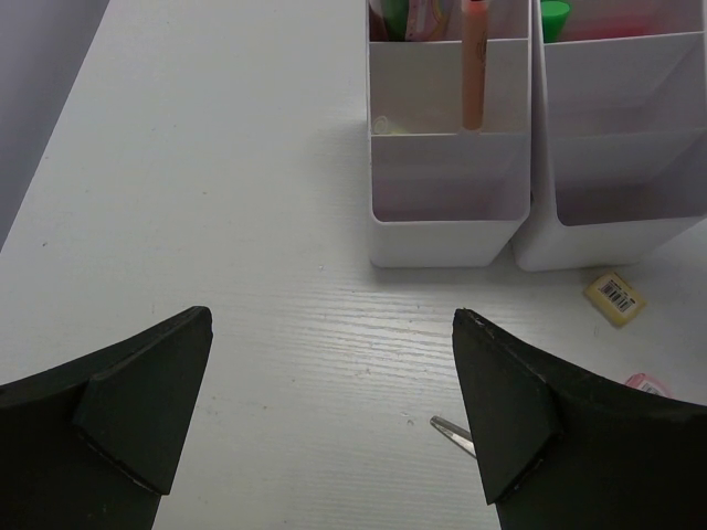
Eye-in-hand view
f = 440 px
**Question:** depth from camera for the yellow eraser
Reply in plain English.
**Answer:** Approximately 11.6 in.

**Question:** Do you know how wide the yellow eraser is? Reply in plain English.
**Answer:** Approximately 1.3 in.

